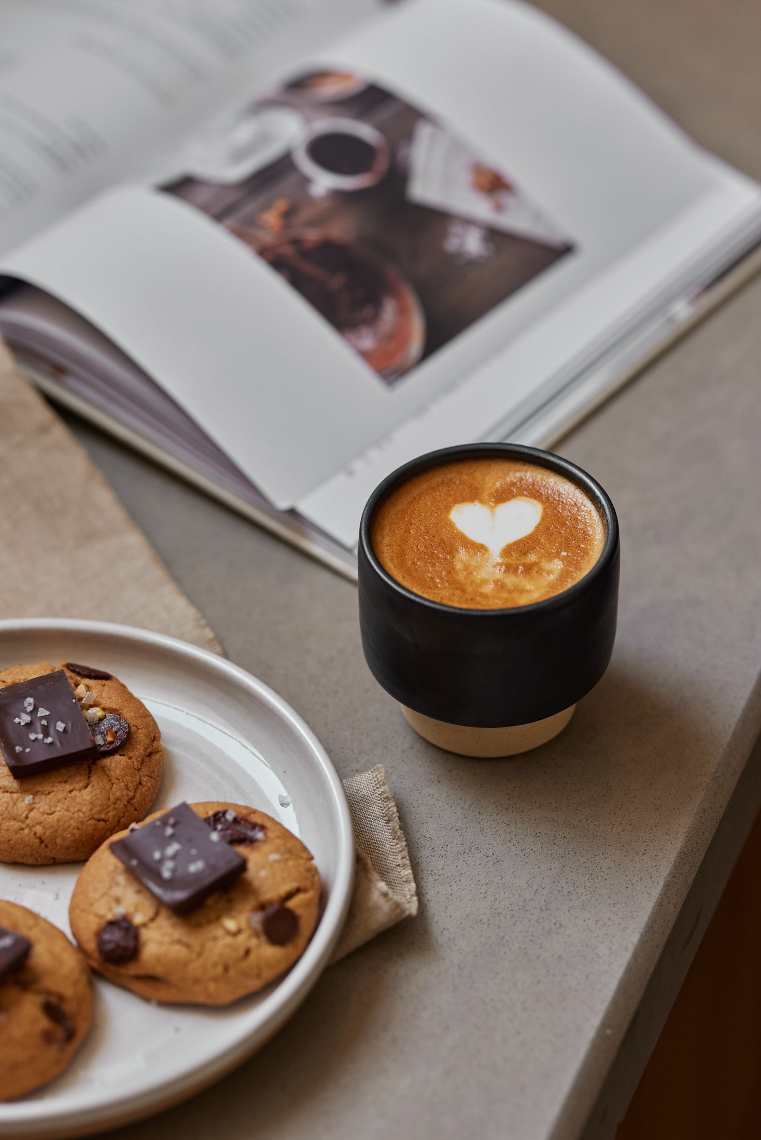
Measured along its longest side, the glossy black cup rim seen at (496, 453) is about 3.4 inches.
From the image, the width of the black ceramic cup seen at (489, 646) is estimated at 3.4 inches.
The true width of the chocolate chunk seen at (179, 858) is 1.2 inches.
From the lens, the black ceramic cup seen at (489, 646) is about 18.8 inches away.
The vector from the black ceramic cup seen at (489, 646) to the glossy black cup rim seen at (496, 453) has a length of 3.3 inches.
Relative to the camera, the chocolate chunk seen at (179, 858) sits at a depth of 18.1 inches.
